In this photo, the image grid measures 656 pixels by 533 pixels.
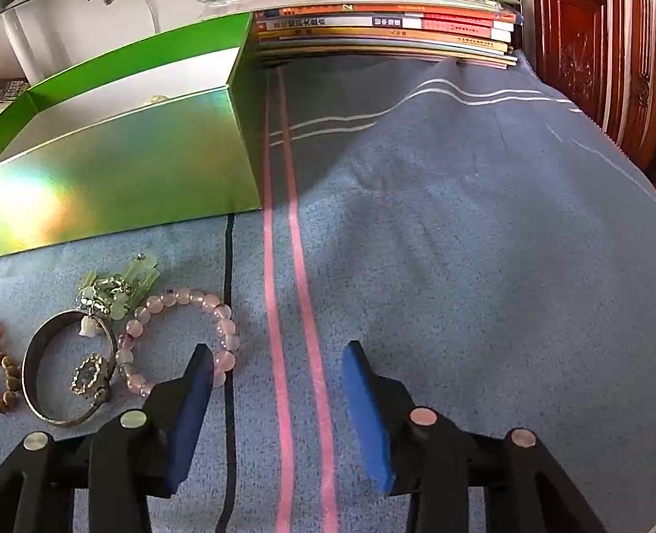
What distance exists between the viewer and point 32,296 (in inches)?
6.18

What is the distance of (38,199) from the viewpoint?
14.8cm

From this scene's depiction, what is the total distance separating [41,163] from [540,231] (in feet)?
0.875

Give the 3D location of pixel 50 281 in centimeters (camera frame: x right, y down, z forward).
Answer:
(-16.7, 1.0, 16.4)

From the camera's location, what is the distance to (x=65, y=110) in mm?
273

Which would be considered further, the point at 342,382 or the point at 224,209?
the point at 224,209

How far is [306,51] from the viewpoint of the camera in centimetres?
29.6

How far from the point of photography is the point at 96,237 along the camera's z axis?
0.182 metres

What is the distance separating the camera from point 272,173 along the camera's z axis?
202 millimetres

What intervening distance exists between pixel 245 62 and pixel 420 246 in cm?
13.9

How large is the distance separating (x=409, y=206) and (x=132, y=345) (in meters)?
0.151

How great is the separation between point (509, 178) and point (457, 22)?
203mm

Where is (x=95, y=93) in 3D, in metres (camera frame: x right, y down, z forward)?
(-0.236, -0.184, 0.271)

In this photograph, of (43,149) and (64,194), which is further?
(64,194)

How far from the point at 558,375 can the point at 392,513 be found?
85 mm

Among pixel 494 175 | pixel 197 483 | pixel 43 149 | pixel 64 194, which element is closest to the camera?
pixel 197 483

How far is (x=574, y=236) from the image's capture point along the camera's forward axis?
0.159m

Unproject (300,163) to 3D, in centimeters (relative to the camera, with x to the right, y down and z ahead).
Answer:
(-1.6, -6.2, 20.5)

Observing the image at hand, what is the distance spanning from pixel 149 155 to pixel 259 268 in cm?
7.7

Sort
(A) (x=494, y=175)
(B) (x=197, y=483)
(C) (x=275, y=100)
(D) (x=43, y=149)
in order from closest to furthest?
(B) (x=197, y=483) < (D) (x=43, y=149) < (A) (x=494, y=175) < (C) (x=275, y=100)

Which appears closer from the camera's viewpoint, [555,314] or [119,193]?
[555,314]

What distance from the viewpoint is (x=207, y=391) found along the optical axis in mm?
100

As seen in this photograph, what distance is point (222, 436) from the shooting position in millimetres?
113
